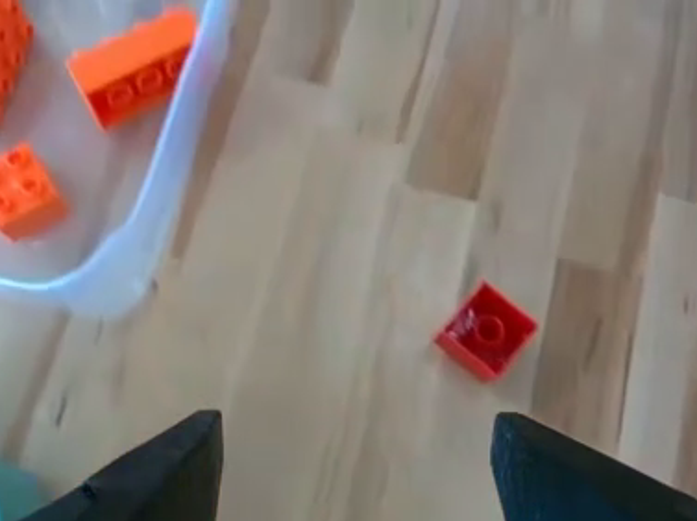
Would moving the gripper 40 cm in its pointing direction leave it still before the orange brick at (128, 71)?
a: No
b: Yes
a

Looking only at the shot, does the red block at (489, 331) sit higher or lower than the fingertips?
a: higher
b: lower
a

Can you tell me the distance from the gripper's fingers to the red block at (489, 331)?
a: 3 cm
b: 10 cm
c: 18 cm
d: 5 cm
c

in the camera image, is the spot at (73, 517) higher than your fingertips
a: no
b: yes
a

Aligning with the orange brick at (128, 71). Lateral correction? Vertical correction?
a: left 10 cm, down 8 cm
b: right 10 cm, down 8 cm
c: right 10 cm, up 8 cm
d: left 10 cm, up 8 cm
d

